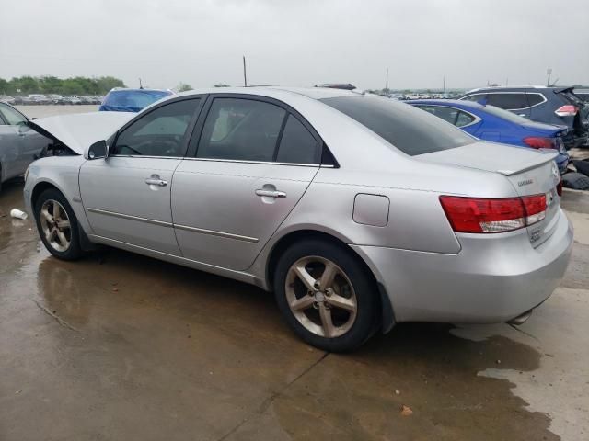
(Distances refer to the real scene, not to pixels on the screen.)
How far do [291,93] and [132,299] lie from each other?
2.03 meters

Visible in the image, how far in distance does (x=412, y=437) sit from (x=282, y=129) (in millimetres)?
1928

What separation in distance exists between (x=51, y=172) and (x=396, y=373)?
350 centimetres

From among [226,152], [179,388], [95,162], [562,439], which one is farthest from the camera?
[95,162]

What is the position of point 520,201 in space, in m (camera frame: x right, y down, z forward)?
(1.13, -0.09, 2.54)

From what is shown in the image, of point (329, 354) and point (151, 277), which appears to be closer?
point (329, 354)

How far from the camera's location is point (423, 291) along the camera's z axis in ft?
8.73

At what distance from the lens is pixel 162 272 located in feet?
15.0

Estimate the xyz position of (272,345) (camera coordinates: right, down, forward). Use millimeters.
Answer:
(-138, 804, 3250)

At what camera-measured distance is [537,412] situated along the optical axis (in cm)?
255

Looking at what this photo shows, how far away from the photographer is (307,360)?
3.06m

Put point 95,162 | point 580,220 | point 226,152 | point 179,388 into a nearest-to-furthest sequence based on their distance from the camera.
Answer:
point 179,388 < point 226,152 < point 95,162 < point 580,220

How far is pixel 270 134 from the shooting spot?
3.30 meters

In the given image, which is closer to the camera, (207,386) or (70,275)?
(207,386)

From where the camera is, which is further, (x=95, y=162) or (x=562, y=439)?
(x=95, y=162)

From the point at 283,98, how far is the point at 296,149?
16.3 inches

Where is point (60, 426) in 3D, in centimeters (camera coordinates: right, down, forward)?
(-115, 101, 249)

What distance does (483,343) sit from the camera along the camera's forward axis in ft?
10.7

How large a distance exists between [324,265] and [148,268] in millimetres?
2238

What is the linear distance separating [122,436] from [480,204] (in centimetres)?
204

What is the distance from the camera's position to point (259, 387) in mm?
2797

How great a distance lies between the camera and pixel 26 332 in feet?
11.4

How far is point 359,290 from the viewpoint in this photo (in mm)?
2842
